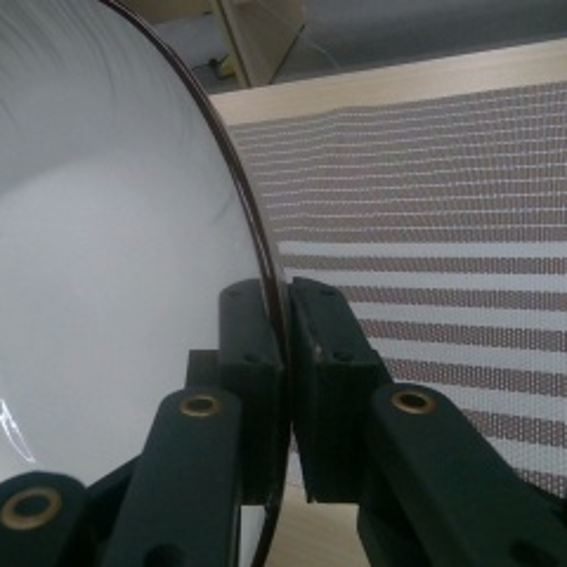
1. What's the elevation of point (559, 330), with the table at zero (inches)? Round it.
about 0 inches
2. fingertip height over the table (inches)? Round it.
about 6 inches
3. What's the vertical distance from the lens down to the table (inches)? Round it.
about 9 inches
